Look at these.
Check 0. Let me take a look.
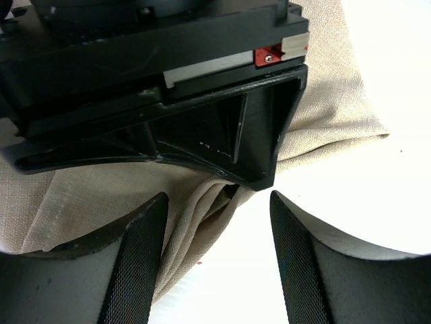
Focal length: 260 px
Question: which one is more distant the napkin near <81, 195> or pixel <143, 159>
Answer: The farther one is the napkin near <81, 195>.

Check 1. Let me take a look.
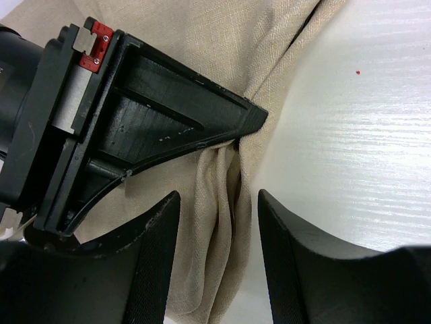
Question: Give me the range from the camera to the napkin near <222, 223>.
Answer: It's about 0.16 metres away.

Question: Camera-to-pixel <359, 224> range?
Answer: About 0.14 metres from the camera.

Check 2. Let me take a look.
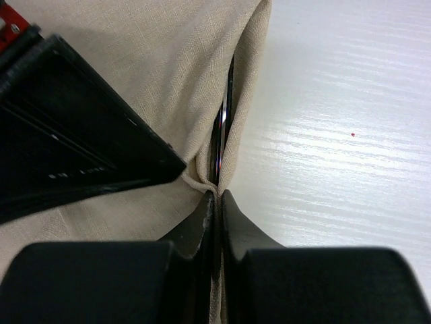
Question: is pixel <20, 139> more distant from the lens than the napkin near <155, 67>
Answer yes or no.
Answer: No

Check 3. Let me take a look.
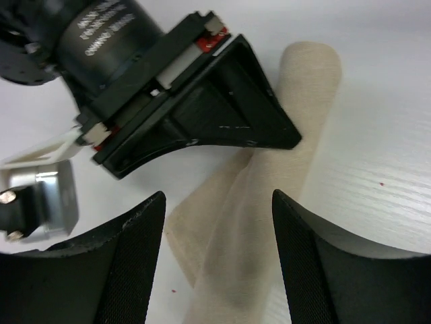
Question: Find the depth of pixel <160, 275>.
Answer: Roughly 0.23 metres.

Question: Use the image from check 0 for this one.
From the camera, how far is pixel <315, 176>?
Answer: Close to 0.19 metres.

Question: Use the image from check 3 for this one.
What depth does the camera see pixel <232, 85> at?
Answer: Pixel <232, 85> sits about 0.15 metres away.

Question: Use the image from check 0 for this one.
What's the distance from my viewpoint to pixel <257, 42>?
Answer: That's 0.08 metres.

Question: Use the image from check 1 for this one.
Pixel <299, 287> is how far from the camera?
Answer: Around 0.07 metres.

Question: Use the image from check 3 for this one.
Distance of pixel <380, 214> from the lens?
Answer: 0.17 metres from the camera.

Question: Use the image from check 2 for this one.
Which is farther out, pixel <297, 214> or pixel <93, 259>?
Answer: Probably pixel <297, 214>.

